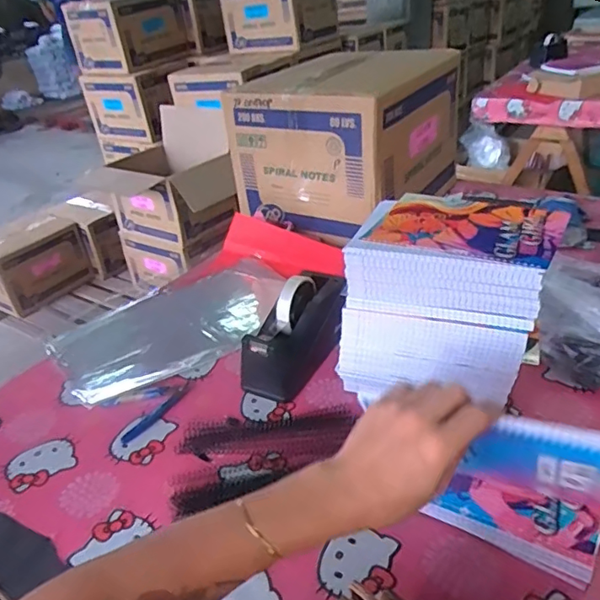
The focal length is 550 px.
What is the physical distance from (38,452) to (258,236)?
608 mm

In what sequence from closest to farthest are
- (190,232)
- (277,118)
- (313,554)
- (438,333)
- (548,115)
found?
1. (313,554)
2. (438,333)
3. (277,118)
4. (548,115)
5. (190,232)

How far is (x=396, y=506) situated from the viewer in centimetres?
38.0

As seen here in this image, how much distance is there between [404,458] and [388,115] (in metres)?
0.750

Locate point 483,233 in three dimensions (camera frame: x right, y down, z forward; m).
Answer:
(0.203, -0.073, 0.604)

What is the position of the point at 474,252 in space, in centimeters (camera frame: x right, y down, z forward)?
(18.1, -5.0, 56.8)

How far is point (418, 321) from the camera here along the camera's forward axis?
605 millimetres

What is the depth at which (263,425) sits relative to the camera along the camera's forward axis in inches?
27.73

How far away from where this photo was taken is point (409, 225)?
0.639 meters

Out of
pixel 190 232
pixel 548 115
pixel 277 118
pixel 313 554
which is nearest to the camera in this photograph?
pixel 313 554

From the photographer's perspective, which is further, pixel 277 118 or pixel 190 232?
pixel 190 232

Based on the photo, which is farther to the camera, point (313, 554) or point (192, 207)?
point (192, 207)

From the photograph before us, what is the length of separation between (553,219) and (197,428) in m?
0.500

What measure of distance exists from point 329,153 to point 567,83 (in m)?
1.536

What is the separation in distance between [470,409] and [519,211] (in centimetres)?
33.0

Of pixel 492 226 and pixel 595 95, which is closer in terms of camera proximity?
pixel 492 226

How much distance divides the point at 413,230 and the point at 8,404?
0.620 m

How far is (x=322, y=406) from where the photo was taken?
0.736 meters

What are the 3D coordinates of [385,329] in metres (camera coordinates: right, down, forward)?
(0.097, 0.033, 0.622)

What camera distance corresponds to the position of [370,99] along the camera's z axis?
0.936 m

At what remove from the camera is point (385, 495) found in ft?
1.248

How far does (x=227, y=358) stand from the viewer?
845 millimetres

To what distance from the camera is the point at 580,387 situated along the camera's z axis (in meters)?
0.710
